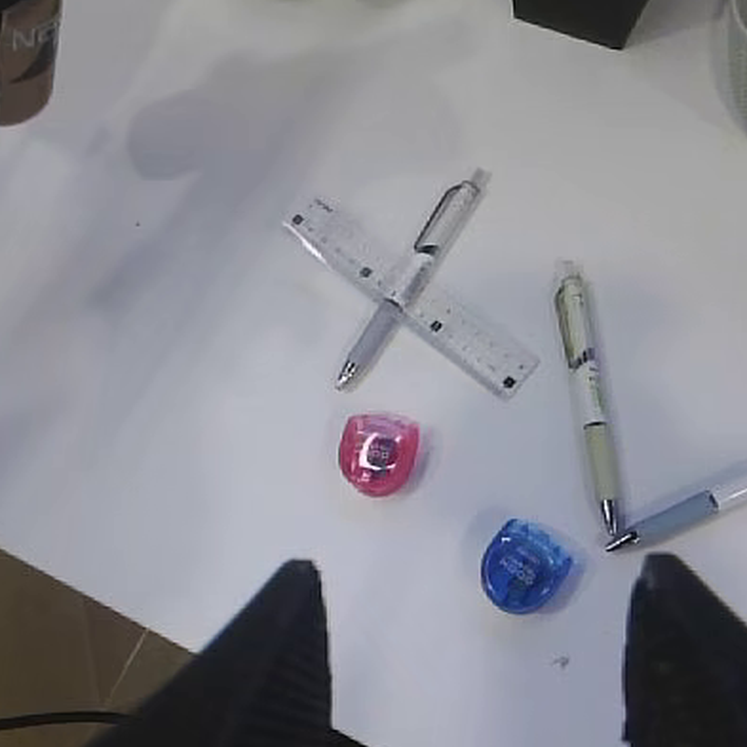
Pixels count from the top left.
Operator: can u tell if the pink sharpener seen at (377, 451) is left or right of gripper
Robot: left
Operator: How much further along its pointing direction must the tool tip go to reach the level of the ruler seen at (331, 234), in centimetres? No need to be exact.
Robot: 41 centimetres
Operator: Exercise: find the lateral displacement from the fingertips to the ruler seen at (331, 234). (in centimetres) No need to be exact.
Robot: 7 centimetres left
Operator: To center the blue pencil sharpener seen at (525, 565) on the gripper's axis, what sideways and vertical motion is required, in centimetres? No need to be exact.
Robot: 3 centimetres right, 18 centimetres down
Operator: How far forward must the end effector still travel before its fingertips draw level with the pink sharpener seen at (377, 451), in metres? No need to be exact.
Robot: 0.31 metres
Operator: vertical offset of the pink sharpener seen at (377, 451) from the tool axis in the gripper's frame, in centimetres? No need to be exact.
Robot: 15 centimetres down
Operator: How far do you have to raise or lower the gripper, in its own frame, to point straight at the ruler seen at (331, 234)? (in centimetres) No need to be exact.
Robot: 6 centimetres down
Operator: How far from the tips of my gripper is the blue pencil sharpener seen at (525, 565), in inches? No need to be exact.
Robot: 12 inches
